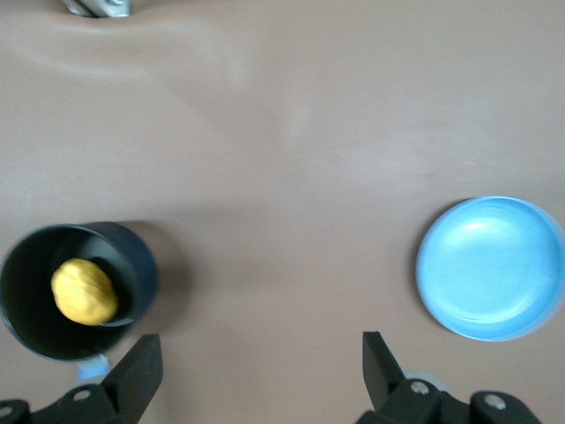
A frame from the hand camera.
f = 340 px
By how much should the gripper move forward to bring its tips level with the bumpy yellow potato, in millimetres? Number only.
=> 252
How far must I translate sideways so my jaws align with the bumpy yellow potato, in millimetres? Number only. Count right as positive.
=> -236
